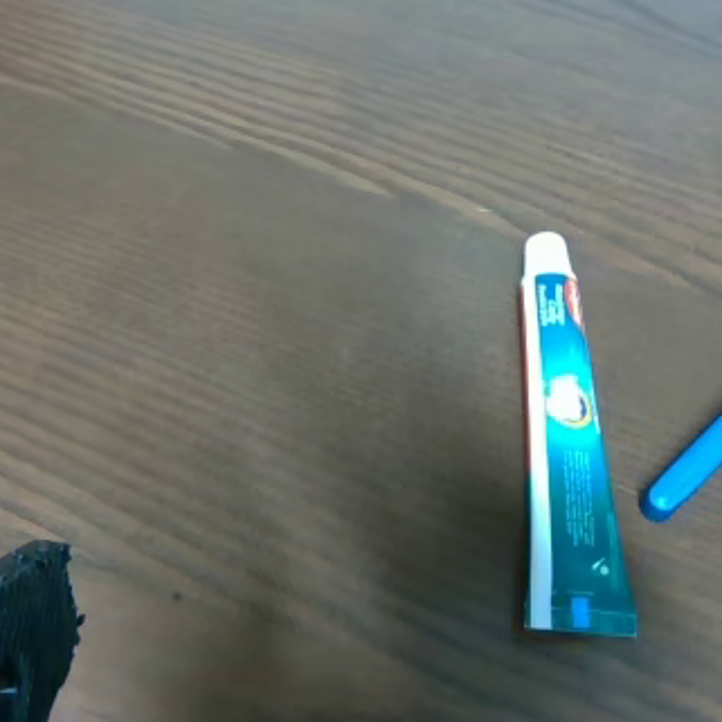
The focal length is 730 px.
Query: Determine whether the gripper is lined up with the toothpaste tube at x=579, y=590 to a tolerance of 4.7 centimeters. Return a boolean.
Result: False
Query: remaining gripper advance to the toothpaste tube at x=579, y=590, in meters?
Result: Roughly 0.083 meters.
